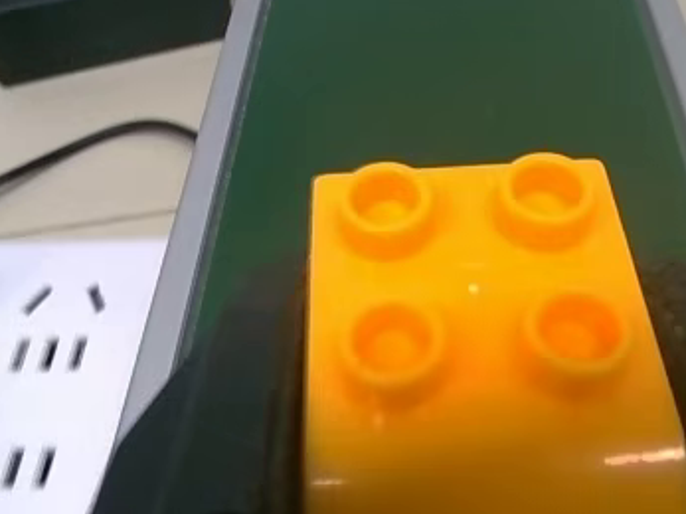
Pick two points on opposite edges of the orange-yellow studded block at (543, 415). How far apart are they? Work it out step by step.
Real size ≈ 3.2 cm
Edges: (301, 424), (676, 411)
Size in the image = √((676 - 301)² + (424 - 411)²) = 375 px
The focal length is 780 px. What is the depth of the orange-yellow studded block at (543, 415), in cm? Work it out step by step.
Distance = focal length × real size / size in the image = 780 × 3.2 / 375 = 6.7 cm
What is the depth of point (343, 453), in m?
0.064
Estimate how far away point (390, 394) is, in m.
0.065
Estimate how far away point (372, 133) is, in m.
0.159
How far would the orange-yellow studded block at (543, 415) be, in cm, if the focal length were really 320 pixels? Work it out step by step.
Distance = focal length × real size / size in the image = 320 × 3.2 / 375 = 2.7 cm
